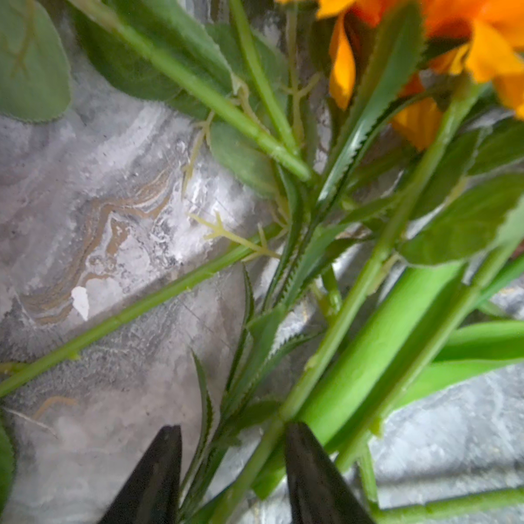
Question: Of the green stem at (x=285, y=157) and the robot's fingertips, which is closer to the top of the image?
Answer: The green stem at (x=285, y=157)

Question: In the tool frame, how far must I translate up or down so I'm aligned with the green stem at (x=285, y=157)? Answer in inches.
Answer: Up 3.0 in

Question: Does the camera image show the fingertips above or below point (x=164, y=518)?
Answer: Above

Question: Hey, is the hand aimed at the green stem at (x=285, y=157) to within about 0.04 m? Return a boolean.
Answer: False

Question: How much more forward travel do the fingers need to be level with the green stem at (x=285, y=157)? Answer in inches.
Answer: ~1.2 in

